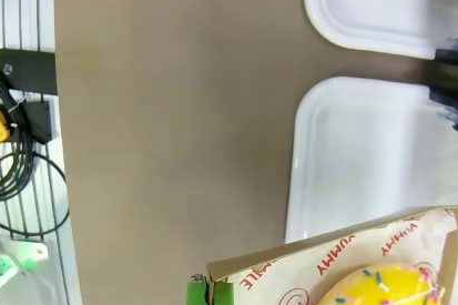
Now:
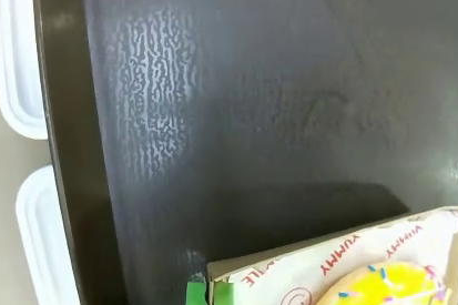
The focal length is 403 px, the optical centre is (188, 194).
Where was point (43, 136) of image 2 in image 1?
[345, 45]
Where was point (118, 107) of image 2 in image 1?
out of view
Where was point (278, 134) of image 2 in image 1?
out of view
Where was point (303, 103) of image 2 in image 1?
out of view
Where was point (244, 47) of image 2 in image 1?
out of view
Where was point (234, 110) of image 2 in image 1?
out of view
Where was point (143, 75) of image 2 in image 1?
out of view
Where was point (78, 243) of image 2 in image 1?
out of view
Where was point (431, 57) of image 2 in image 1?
out of view
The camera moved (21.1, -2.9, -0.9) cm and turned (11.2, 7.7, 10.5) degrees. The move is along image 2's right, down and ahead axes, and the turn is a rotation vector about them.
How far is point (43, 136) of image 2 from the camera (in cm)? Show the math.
Match in image 1: (345, 45)
Lens distortion: too large to triangulate
Estimated depth: about 36.5 cm
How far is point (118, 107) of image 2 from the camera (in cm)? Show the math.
Match in image 1: out of view, so can't triangulate
Estimated depth: about 18.1 cm
